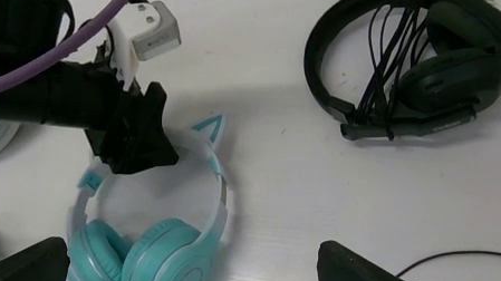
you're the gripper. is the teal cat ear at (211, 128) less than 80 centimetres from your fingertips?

Yes

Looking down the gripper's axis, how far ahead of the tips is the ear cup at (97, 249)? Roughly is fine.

0.14 metres more.

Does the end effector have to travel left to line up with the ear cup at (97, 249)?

Yes

